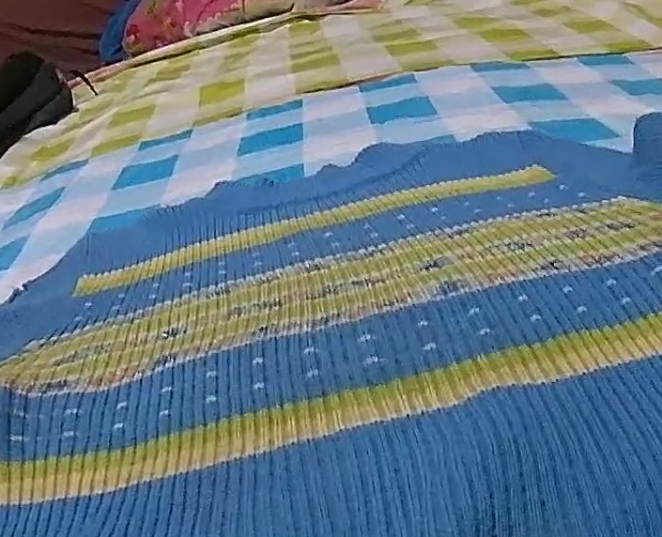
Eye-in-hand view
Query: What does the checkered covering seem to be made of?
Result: Woven fabric
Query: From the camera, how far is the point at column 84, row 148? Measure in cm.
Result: 75.0 centimeters.
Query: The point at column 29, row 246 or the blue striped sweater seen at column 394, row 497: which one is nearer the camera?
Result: The blue striped sweater seen at column 394, row 497.
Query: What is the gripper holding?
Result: Nothing visible; no gripper in view
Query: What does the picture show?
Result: A blue ribbed knit garment with yellow-green stripes lies flat on a checkered cloth, with a dark object and a pink patterned item in the background.
